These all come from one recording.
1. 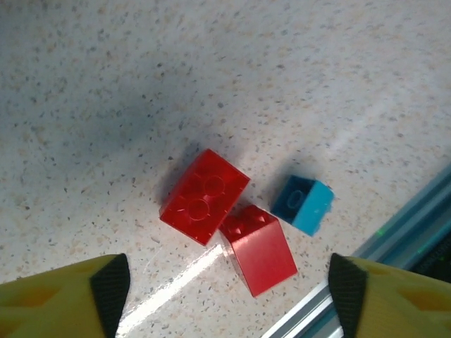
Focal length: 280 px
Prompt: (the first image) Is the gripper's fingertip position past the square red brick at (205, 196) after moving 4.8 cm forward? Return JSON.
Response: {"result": false}

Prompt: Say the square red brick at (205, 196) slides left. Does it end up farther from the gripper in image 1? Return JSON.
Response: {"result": true}

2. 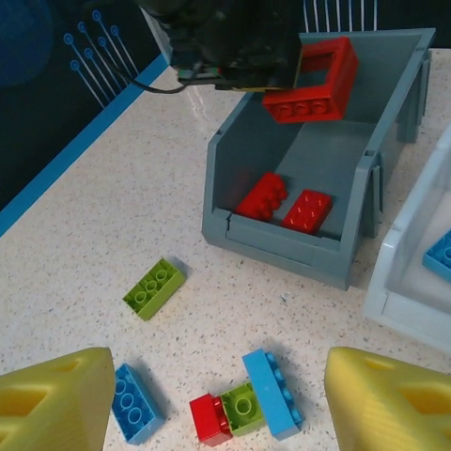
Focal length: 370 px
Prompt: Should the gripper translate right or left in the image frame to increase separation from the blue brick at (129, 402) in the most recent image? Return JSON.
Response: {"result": "right"}

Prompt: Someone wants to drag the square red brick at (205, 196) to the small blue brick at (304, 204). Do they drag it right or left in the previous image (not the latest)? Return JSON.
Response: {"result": "right"}

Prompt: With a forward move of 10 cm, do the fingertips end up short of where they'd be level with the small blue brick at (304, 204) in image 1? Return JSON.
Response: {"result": false}

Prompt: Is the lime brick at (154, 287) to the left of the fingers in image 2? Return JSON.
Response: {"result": true}

